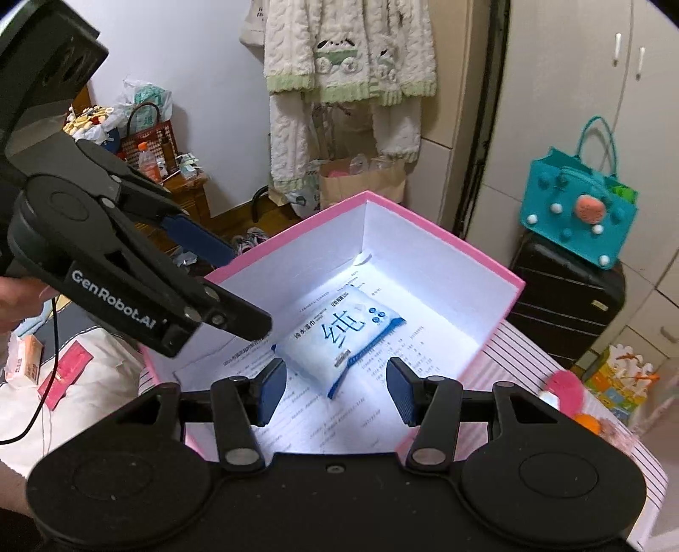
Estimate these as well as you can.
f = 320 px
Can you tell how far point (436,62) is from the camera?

roughly 80.1 cm

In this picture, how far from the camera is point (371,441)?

roughly 25.9 cm

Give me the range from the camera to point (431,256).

roughly 31.6 cm

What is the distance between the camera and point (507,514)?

roughly 4.0 cm

